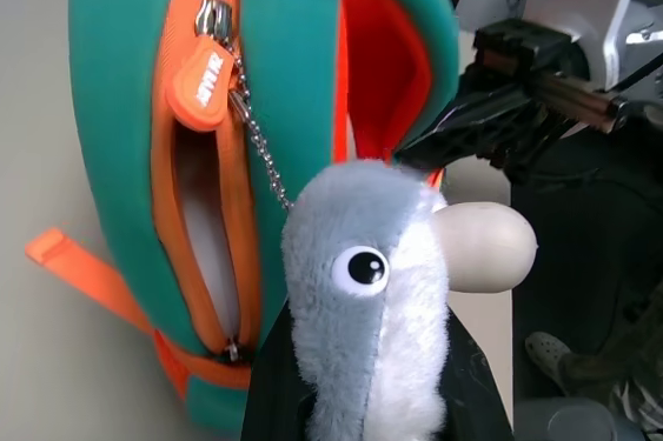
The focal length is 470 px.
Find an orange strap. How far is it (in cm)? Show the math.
Location: (52, 249)
Endpoints: (86, 293), (106, 263)
Span in pixels = sqrt((106 - 86)^2 + (293 - 263)^2) = 36 px
True span ≈ 2.4 cm
Depth = focal length * true span / span in pixels = 470 * 2.4 / 36 = 31.3 cm
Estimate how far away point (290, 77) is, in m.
0.115
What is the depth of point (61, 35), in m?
0.463
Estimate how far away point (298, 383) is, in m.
0.085
